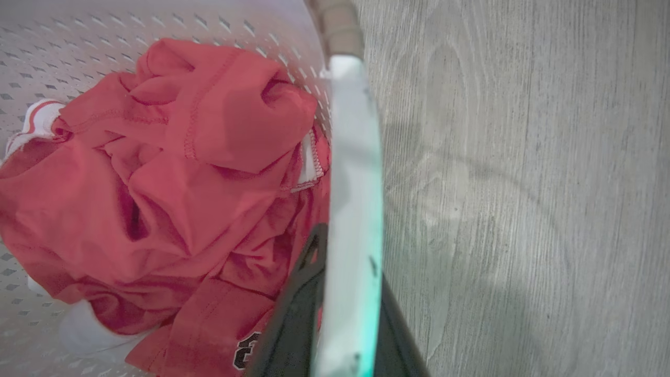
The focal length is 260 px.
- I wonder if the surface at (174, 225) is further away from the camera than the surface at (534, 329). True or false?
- false
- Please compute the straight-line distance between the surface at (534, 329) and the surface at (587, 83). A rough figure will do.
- 8 inches
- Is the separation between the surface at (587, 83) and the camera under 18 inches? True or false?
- true
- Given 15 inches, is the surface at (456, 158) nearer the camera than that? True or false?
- true
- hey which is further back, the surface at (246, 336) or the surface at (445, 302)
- the surface at (445, 302)
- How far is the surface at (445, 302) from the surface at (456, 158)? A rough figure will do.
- 5 inches
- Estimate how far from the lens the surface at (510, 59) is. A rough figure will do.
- 8 inches
